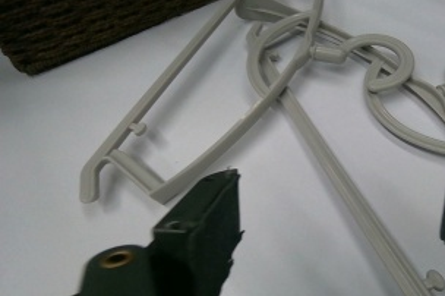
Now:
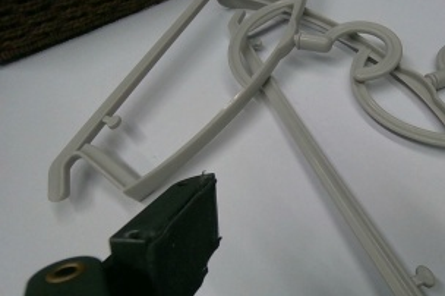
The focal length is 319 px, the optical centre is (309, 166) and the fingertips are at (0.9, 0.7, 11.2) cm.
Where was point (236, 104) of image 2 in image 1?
[255, 113]
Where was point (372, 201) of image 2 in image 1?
[384, 207]
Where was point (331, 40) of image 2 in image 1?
[345, 52]
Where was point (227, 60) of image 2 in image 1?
[246, 71]
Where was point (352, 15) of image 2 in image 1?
[365, 28]
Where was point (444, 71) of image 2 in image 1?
out of view
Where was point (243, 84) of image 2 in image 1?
[261, 93]
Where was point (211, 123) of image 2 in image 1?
[231, 131]
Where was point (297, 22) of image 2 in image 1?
[313, 35]
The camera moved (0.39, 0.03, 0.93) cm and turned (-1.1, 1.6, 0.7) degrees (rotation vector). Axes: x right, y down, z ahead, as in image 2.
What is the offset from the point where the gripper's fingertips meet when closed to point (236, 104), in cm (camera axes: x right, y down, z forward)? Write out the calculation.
Match in image 1: (255, 113)
Lens distortion: small
Without the rotation = (255, 113) rotated by (1.1, -1.6, -0.7) degrees = (245, 107)
Parallax in x = 245 - 236 = 9 px, too small to triangulate
Estimated depth ~ 22.7 cm
Right of the camera = (x - centre x) * depth / focal length = (236 - 309) * 22.7 / 319 = -5.2 cm
Down from the camera = (y - centre y) * depth / focal length = (104 - 166) * 22.7 / 319 = -4.4 cm
Offset = (right, down, depth) - fingertips = (-5.2, -4.4, 22.7) - (0.9, 0.7, 11.2) = (-6.1, -5.1, 11.5) cm
If I closed now, would that point be between the fingertips? no
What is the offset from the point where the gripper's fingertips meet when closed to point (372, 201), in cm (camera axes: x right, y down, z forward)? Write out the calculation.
Match in image 1: (384, 207)
Lens distortion: small
Without the rotation = (384, 207) rotated by (1.1, -1.6, -0.7) degrees = (375, 200)
Parallax in x = 375 - 372 = 3 px, too small to triangulate
Estimated depth ~ 18.2 cm
Right of the camera = (x - centre x) * depth / focal length = (372 - 309) * 18.2 / 319 = 3.6 cm
Down from the camera = (y - centre y) * depth / focal length = (201 - 166) * 18.2 / 319 = 2.0 cm
Offset = (right, down, depth) - fingertips = (3.6, 2.0, 18.2) - (0.9, 0.7, 11.2) = (2.7, 1.3, 7.0) cm
If I closed now, would that point be between the fingertips? no
